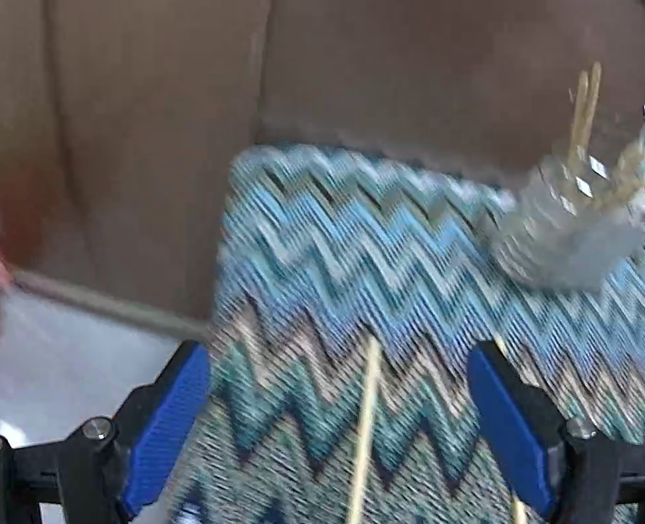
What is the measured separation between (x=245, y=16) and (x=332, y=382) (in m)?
0.309

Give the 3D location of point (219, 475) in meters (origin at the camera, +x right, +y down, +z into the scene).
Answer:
(-0.054, 0.111, 0.186)

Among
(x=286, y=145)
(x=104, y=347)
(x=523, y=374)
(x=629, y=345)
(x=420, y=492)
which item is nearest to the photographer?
(x=420, y=492)

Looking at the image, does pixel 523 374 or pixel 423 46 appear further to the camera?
pixel 423 46

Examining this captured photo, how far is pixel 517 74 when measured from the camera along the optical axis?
0.320 m

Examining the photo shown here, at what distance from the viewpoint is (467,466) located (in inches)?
8.42

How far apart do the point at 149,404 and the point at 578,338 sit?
13.01 inches

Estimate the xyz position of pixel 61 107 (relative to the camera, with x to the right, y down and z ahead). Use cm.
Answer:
(-31.9, -18.0, 39.4)

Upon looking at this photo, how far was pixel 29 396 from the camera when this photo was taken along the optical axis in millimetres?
593

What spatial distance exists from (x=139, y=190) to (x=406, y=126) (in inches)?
13.20

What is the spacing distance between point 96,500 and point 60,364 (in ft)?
2.540

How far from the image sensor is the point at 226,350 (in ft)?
0.752

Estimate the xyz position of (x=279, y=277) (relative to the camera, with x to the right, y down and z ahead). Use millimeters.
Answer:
(-29, 10, 273)

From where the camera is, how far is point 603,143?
1.130 feet

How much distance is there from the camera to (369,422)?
0.224m

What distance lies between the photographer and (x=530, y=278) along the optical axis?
1.021 ft

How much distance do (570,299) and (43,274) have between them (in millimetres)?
847

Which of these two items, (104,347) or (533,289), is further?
(104,347)

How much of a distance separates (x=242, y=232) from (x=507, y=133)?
0.914ft

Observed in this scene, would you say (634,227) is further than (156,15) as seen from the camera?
No

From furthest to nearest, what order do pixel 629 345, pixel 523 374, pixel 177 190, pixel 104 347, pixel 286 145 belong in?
pixel 104 347, pixel 177 190, pixel 286 145, pixel 629 345, pixel 523 374

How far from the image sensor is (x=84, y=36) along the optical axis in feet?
1.074

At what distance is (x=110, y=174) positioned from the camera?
465mm
